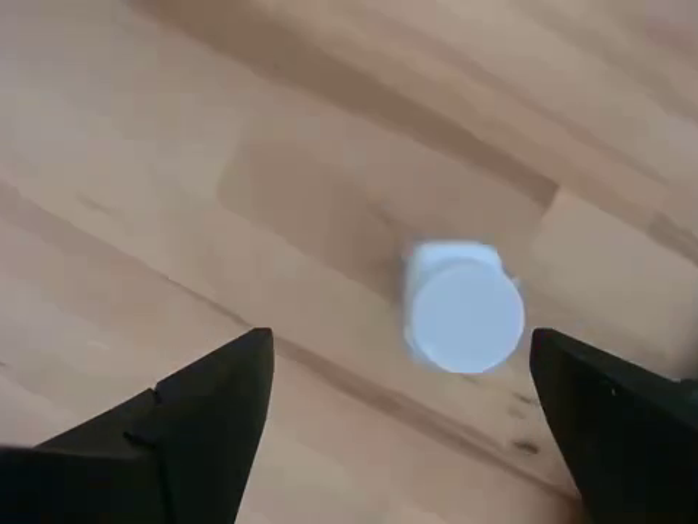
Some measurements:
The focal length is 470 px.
Is the point at (214, 255) or is the white bottle at (464, 309) the farther one from the camera?
Answer:
Probably the point at (214, 255).
Please report the distance between the lens and the point at (685, 144).
Answer:
Its depth is about 0.233 metres.
What distance is the point at (298, 502) from the camera at?
Answer:
Roughly 0.258 metres.
If I drew a straight line from the white bottle at (464, 309) to the point at (298, 502), how long would it be?
Answer:
0.165 metres
Tell me how far into the scene the point at (352, 342) sits, measured from the camera.
Answer:
It's 0.249 metres away.
Tell me how far it is between the point at (423, 86) and the point at (214, 255).
Answer:
Estimated: 0.138 metres.
please estimate depth for the point at (499, 482)
Answer:
I'd say 0.252 metres.
What's the range from the camera to the point at (423, 86)?
Answer:
Depth: 0.237 metres.
